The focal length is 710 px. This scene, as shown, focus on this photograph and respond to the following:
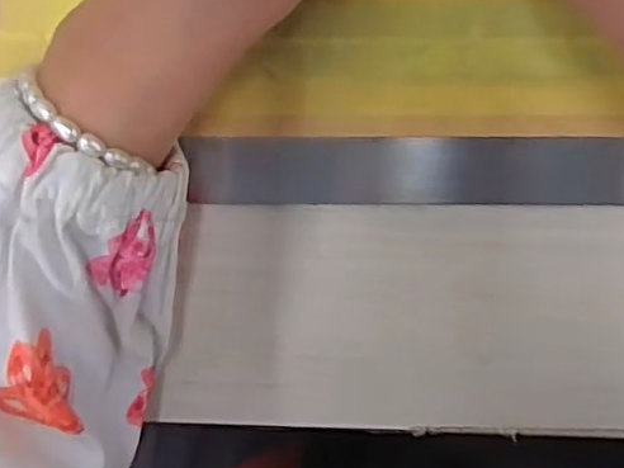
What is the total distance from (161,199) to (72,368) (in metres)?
0.053

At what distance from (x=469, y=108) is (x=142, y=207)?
0.104 metres

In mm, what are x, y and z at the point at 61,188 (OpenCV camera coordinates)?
(-62, -12, 181)

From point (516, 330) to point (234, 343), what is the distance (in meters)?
0.096

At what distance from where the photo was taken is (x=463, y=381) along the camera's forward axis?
0.245m

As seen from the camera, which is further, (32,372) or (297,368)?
(297,368)

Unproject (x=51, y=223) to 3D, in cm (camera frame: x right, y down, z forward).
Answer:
(-6.4, -0.3, 18.1)

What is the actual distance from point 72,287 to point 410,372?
11.4cm

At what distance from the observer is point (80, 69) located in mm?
186

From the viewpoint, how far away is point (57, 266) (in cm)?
18.7

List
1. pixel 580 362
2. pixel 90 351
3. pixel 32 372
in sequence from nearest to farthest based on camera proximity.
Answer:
1. pixel 32 372
2. pixel 90 351
3. pixel 580 362

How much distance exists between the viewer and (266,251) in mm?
244

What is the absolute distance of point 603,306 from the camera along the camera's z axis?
0.762 ft

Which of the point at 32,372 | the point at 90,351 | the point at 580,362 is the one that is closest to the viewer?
the point at 32,372

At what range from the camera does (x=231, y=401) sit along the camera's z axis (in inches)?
10.04

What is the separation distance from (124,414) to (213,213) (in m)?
0.068

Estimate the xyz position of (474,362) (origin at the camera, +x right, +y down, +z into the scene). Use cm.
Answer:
(5.5, 4.2, 24.3)

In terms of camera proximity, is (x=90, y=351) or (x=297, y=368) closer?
(x=90, y=351)

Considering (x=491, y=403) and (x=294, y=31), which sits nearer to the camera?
(x=294, y=31)

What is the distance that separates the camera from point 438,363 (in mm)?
245

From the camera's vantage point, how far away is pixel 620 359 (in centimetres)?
23.5

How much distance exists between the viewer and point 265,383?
0.252 metres

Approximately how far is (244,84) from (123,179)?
60 mm
